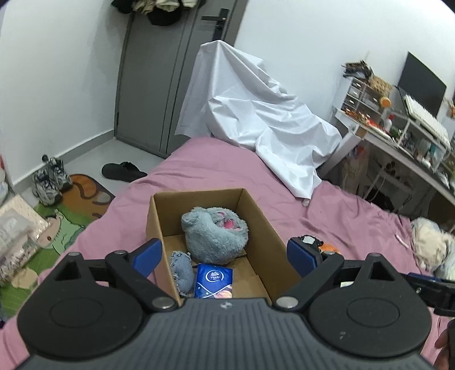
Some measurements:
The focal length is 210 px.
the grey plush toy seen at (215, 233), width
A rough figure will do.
approx. 4 inches
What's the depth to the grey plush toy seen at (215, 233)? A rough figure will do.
approx. 11 inches
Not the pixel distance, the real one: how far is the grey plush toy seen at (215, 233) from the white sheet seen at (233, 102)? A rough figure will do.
approx. 22 inches
